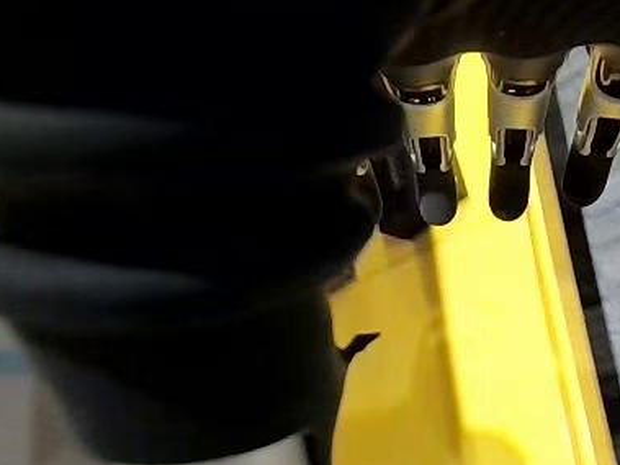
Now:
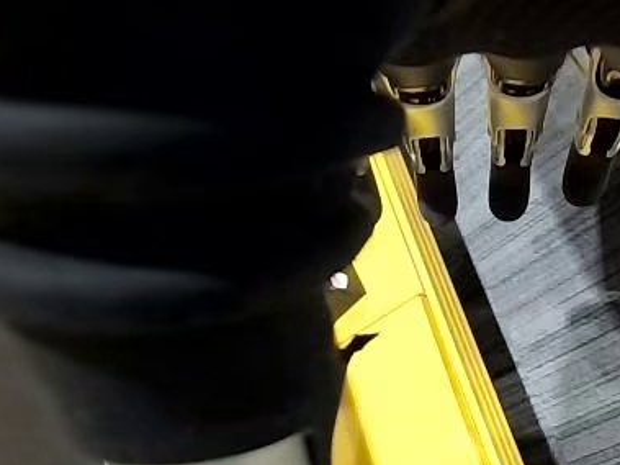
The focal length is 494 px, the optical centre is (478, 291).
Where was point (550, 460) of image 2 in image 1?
[619, 397]
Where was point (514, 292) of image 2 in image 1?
[615, 224]
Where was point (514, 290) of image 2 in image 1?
[615, 222]
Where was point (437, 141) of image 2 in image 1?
on the gripper
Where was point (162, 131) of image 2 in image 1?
on the gripper
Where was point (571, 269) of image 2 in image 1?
out of view
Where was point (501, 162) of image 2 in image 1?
on the gripper
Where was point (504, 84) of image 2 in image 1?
on the gripper
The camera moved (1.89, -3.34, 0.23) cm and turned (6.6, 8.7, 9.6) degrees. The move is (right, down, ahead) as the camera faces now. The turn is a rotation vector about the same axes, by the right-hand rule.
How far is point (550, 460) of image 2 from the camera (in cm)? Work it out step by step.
Match in image 1: (619, 397)
Lens distortion: small
Without the rotation = (619, 397) rotated by (-6.6, -8.7, -9.6) degrees = (564, 434)
Disparity in y = 434 - 460 = -26 px
Pixels from centre = 434 - 291 = 143 px
Depth = (focal length × move down - pixels from centre × move ahead) / disparity = (494 × (-3.34) - 143 × 0.23) / (-26) = (-1649.96 - 32.89) / (-26) = -1682.85 / (-26) = 64.7 cm
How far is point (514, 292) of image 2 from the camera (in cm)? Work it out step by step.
Match in image 1: (615, 224)
Lens distortion: small
Without the rotation = (615, 224) rotated by (-6.6, -8.7, -9.6) degrees = (528, 267)
Disparity in y = 267 - 292 = -25 px
Pixels from centre = 267 - 291 = -24 px
Depth = (focal length × move down - pixels from centre × move ahead) / disparity = (494 × (-3.34) - (-24) × 0.23) / (-25) = (-1649.96 - (-5.52)) / (-25) = -1644.44 / (-25) = 65.8 cm
